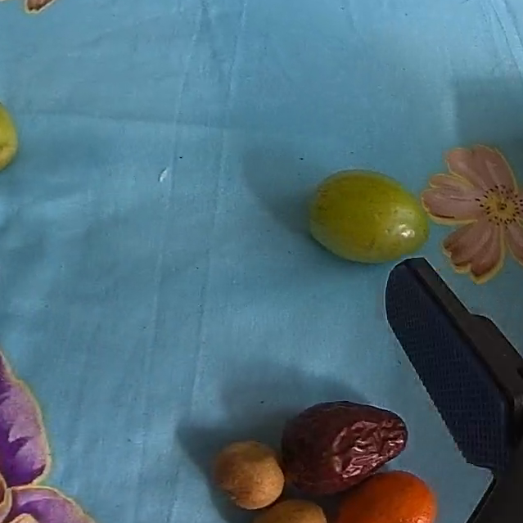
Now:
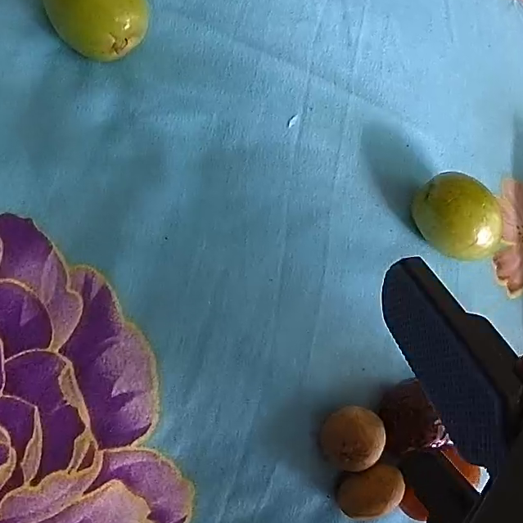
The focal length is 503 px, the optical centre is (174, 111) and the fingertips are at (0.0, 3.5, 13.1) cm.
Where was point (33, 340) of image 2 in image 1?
out of view
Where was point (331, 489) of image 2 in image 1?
out of view
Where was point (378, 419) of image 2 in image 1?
[272, 455]
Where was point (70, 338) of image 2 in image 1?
out of view
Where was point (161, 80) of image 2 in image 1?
[40, 175]
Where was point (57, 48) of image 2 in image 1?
out of view
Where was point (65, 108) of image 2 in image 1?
out of view
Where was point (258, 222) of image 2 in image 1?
[130, 277]
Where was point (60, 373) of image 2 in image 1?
out of view
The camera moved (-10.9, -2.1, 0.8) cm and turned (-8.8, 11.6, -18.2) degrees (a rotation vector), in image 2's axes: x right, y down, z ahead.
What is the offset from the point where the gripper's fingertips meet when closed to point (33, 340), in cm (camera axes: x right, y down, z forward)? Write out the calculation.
Match in image 1: out of view, so can't triangulate
Estimated depth ≈ 15.1 cm
Right of the camera ≈ -4.7 cm
Down from the camera ≈ 7.6 cm
From the fingertips = (right, down, depth) − fingertips = (-4.7, 7.6, 15.1) − (0.0, 3.5, 13.1) = (-4.7, 4.1, 2.0) cm
If I closed now, would that point be between the fingertips? no
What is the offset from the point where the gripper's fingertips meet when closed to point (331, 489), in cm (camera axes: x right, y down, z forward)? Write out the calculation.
Match in image 1: out of view, so can't triangulate
Estimated depth ≈ 14.7 cm
Right of the camera ≈ 6.1 cm
Down from the camera ≈ 14.6 cm
From the fingertips = (right, down, depth) − fingertips = (6.1, 14.6, 14.7) − (0.0, 3.5, 13.1) = (6.1, 11.1, 1.6) cm
If I closed now, would that point be between the fingertips? no
